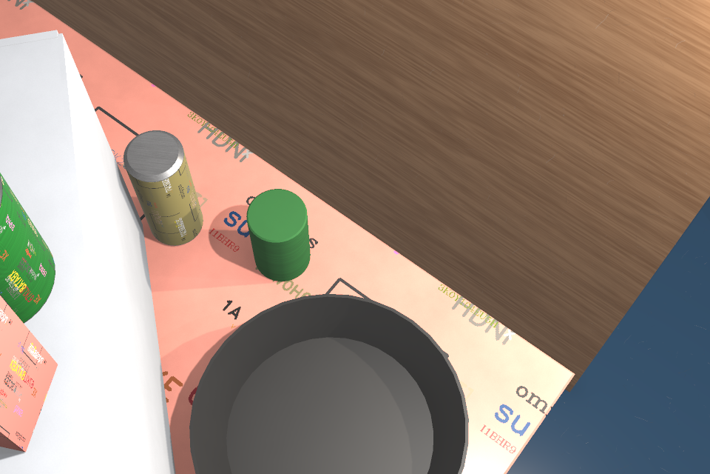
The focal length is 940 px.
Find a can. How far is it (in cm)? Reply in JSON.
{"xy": [164, 187], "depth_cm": 82.4}
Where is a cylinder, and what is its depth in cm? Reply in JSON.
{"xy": [279, 234], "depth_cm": 83.8}
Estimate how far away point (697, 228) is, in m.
1.777
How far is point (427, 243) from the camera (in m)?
1.550
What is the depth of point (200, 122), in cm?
99.5
